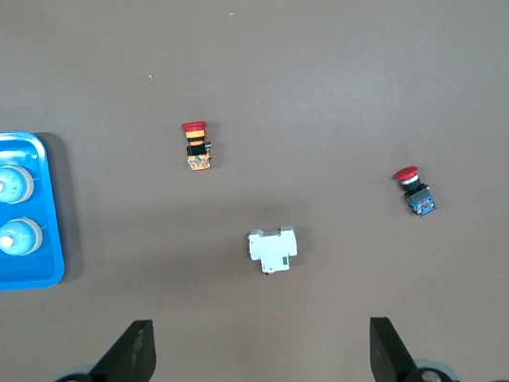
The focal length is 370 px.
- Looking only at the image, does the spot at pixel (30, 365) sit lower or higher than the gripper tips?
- Lower.
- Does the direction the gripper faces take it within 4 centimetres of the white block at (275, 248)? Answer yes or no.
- No
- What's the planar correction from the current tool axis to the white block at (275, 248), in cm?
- 0.2 centimetres left and 8.4 centimetres down.
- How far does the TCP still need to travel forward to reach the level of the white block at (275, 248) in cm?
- Roughly 43.3 centimetres.
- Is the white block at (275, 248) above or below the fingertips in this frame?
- Above.
